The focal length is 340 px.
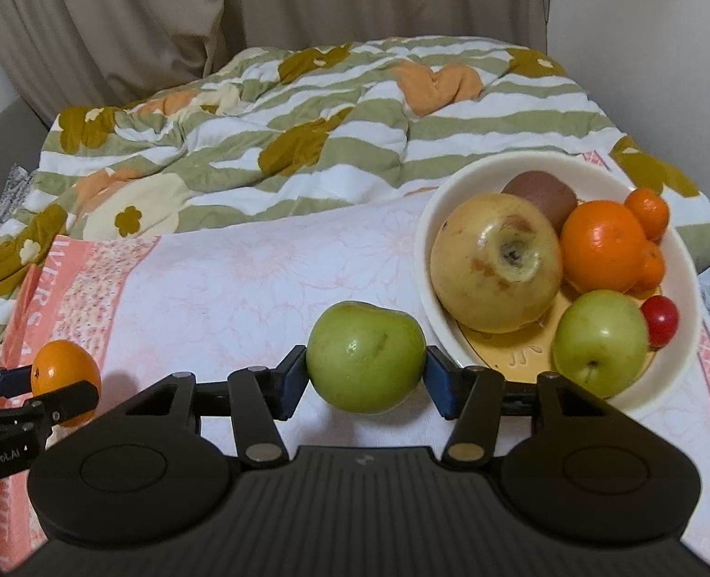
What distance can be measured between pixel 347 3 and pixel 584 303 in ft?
4.146

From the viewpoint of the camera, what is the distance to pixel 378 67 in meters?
0.748

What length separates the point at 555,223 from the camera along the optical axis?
0.184 m

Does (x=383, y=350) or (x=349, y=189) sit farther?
(x=349, y=189)

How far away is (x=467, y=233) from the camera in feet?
0.492

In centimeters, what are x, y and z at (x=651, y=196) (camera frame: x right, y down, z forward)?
(20.0, -5.9, 16.1)

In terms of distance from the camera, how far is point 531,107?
1.938ft

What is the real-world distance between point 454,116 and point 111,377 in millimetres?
719

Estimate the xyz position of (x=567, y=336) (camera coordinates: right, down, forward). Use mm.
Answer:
(103, 25, 144)

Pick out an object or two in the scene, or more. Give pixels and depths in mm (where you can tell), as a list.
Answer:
- cherry tomato [661,315]
- green apple [365,361]: 119 mm
- large yellow apple [494,269]: 142 mm
- kiwi [541,195]: 187 mm
- white bowl [682,282]

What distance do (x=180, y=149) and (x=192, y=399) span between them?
0.838m

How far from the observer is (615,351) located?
0.126m

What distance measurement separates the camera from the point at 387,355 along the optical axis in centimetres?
12.1

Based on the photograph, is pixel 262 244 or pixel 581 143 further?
pixel 581 143

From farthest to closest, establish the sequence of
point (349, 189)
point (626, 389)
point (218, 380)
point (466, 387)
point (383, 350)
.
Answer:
1. point (349, 189)
2. point (218, 380)
3. point (626, 389)
4. point (383, 350)
5. point (466, 387)

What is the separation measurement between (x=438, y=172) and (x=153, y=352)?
496 millimetres

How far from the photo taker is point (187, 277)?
25.8 cm

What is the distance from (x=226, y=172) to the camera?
61.3cm
